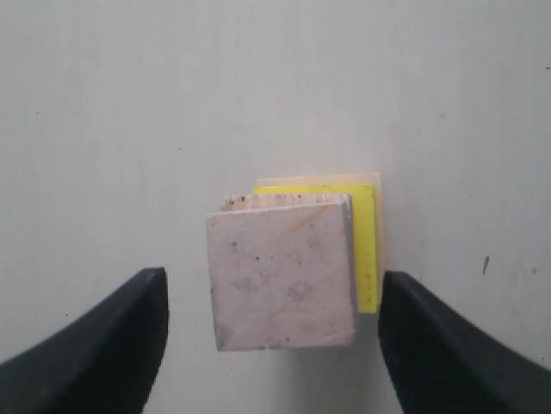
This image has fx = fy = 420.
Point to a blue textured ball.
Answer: can't see any blue textured ball
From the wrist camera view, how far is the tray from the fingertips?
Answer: no tray in this image
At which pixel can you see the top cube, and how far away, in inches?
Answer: (283, 276), 4.7 in
